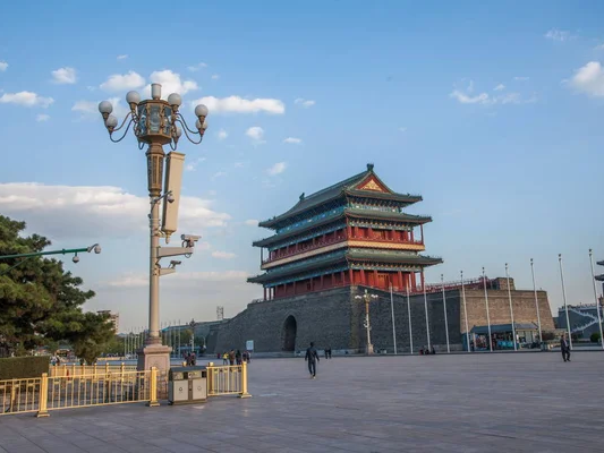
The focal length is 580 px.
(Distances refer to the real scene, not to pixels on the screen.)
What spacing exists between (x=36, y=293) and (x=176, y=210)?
8.74 m

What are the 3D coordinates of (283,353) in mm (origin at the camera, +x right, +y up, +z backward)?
(-1919, -13559, -61727)

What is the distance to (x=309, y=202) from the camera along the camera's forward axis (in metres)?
66.2

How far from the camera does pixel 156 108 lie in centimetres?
1619

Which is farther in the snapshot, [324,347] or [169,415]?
[324,347]

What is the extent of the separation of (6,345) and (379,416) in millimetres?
18492

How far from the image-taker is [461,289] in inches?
1911

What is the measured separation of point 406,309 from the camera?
50.2 m

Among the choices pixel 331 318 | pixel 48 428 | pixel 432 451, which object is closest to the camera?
pixel 432 451

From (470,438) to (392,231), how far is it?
53.0 meters

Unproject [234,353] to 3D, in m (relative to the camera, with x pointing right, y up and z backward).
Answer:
(-4.53, -8.51, -38.80)

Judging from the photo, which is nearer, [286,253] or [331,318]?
[331,318]

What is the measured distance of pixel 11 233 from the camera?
73.7ft

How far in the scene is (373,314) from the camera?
52.2m

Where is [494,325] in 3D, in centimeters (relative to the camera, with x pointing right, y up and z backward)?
(1556, -801, -4659)

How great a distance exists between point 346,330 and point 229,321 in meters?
24.7

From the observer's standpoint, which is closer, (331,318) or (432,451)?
(432,451)

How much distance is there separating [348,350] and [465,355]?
1463cm

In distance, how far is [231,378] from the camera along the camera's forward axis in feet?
55.5

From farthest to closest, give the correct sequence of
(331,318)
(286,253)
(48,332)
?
(286,253) > (331,318) > (48,332)

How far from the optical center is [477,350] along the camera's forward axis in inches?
1808

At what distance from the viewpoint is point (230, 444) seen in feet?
26.6

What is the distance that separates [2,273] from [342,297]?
38.2 m
